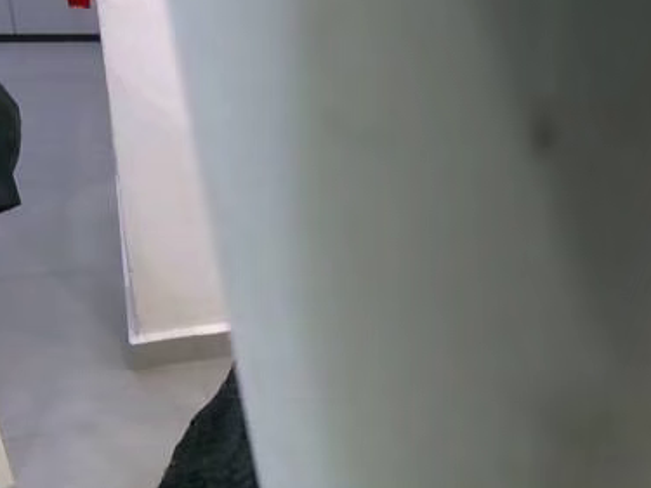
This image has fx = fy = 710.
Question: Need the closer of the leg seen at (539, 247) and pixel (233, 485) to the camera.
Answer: the leg seen at (539, 247)

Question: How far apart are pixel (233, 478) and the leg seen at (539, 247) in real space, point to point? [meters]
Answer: 0.042 meters

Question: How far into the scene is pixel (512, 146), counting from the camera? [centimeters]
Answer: 4.5 centimeters

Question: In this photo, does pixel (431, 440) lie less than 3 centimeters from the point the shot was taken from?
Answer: no

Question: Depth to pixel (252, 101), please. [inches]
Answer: 2.1 inches

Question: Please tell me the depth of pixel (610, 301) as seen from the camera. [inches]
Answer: 1.9 inches

